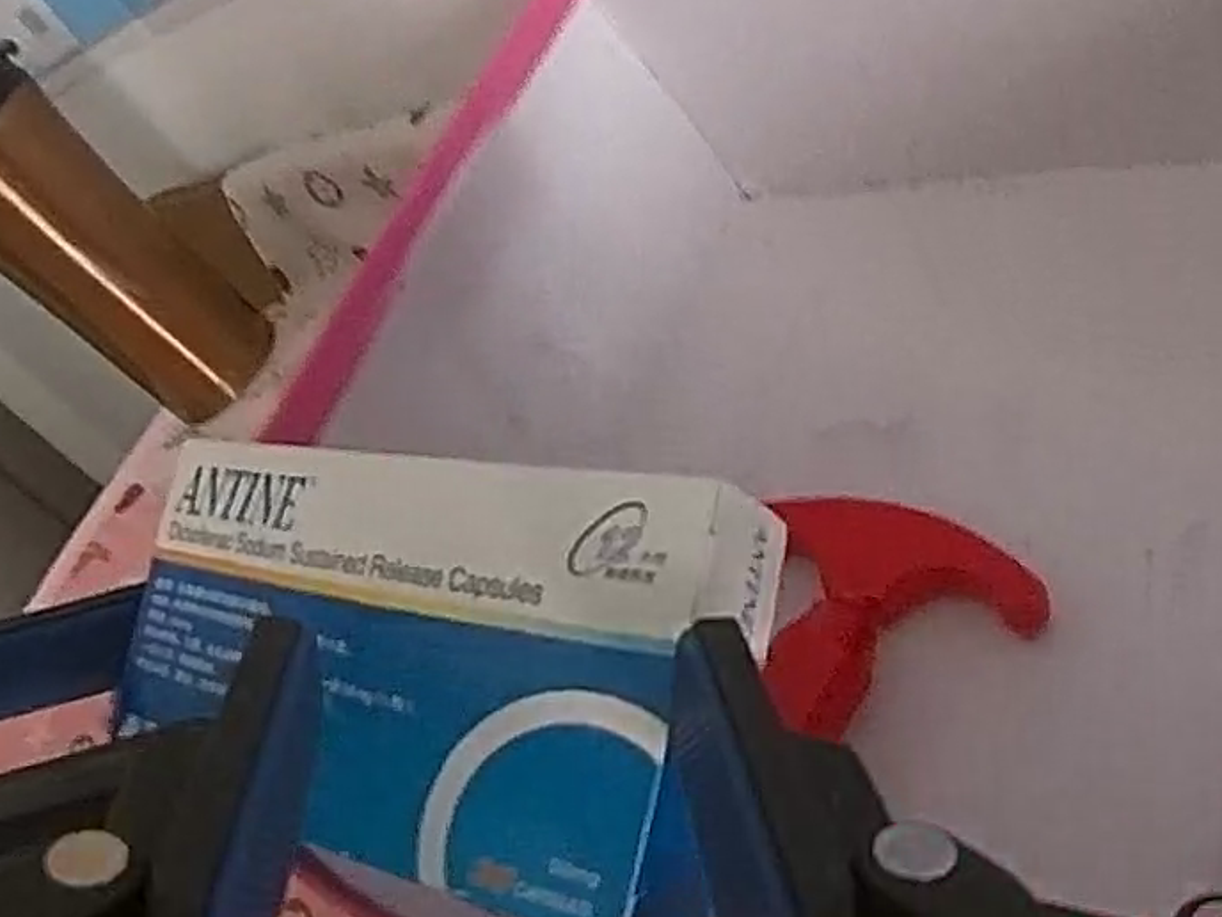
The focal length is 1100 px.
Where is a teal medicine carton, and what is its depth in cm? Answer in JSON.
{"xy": [496, 619], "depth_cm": 14.2}
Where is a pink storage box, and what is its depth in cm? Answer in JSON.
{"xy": [1048, 185], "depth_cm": 27.2}
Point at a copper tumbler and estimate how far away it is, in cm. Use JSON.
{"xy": [2, 169], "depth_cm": 43.6}
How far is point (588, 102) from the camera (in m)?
0.31
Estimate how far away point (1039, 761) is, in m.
0.19
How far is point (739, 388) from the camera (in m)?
0.31
